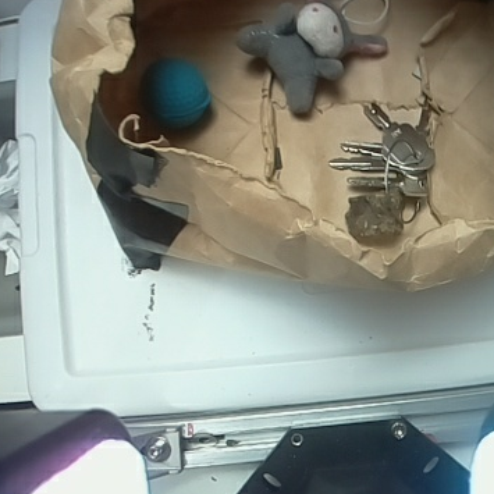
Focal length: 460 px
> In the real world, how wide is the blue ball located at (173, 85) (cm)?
3.7 cm.
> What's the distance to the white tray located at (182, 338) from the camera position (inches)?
11.4 in.
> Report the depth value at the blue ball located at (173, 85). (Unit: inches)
10.5 in.
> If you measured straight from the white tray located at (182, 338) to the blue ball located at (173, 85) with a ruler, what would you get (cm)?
15.3 cm.
